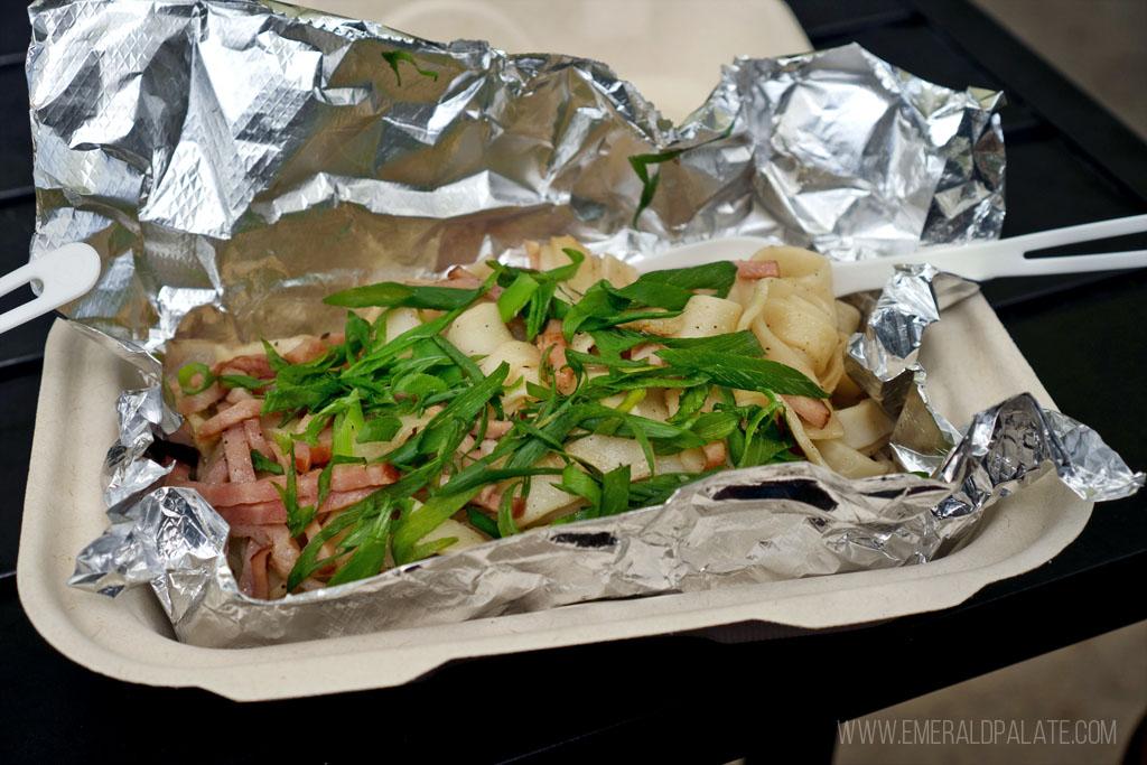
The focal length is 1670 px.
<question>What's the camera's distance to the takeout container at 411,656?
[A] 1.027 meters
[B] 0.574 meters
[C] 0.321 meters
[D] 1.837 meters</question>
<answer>[C]</answer>
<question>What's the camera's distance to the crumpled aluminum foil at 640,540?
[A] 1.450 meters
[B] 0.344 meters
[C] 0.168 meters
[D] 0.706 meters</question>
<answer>[B]</answer>
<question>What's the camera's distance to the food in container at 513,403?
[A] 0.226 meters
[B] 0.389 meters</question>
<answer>[B]</answer>
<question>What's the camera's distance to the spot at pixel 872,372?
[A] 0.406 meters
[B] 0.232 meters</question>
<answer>[A]</answer>
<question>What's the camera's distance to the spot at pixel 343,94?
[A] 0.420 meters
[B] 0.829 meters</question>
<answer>[A]</answer>
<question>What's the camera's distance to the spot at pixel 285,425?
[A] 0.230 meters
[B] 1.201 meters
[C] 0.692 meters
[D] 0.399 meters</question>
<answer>[D]</answer>
